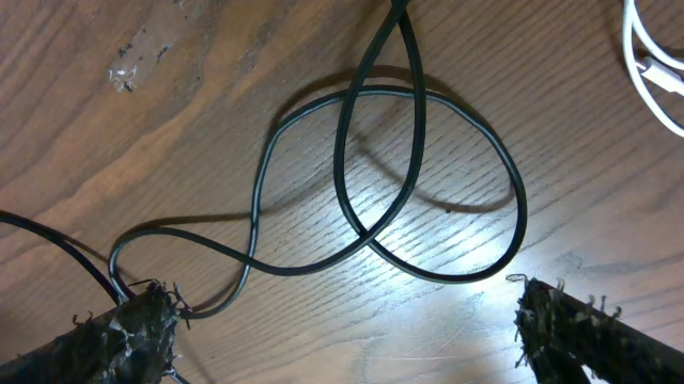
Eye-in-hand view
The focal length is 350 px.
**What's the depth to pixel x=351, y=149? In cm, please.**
18.2 cm.

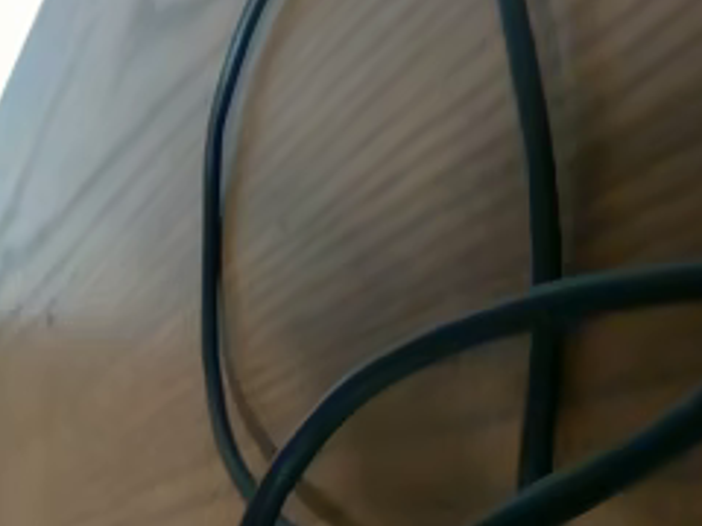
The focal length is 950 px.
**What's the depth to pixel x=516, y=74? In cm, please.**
15.7 cm.

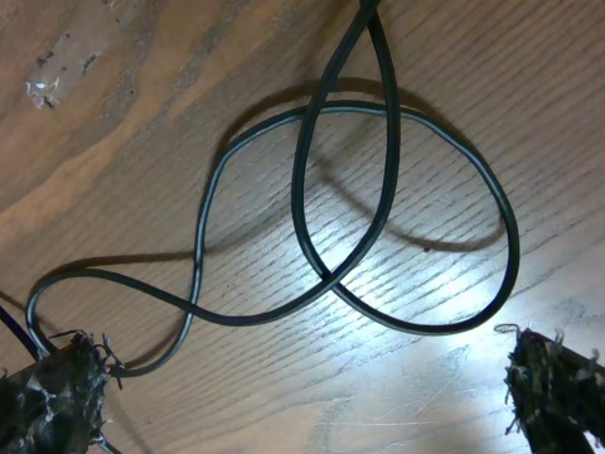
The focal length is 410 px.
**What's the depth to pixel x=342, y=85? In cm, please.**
16.5 cm.

